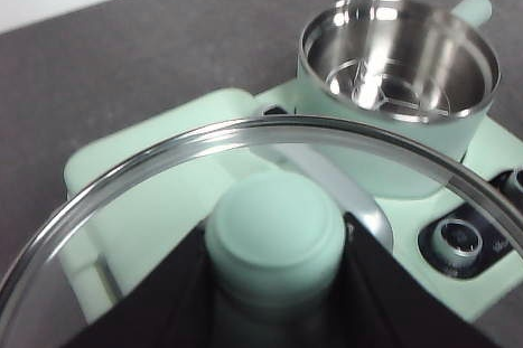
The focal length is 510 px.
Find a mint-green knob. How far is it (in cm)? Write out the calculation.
Pixel: (276, 228)
Edges: (260, 308), (287, 172)
Size in pixels = sqrt((287 - 260)^2 + (308 - 172)^2) = 139 px
Physical size ≈ 3.0 cm
Depth = focal length * physical size / size in pixels = 510 * 3.0 / 139 = 11.0 cm
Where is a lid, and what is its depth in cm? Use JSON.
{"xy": [470, 251], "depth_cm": 35.3}
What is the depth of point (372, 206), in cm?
32.0
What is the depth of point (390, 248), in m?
0.319
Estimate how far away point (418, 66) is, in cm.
46.1
